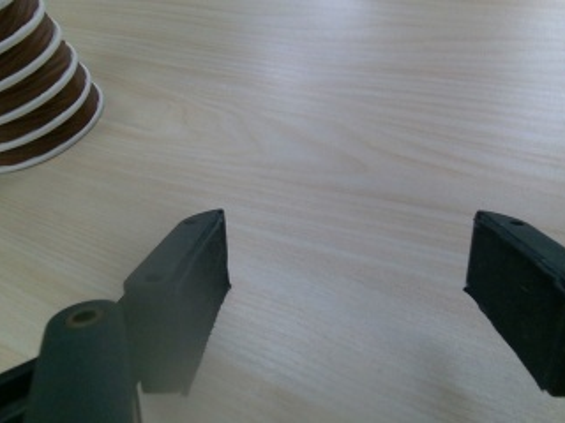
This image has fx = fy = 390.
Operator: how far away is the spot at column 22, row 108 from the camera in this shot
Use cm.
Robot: About 20.7 cm.
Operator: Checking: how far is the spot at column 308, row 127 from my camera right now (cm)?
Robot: About 20.9 cm.
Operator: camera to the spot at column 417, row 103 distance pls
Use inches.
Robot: About 8.1 in.
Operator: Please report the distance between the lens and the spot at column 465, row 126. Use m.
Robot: About 0.189 m.
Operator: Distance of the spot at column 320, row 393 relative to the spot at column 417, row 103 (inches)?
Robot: About 6.2 in.
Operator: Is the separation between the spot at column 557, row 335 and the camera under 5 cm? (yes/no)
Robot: No.
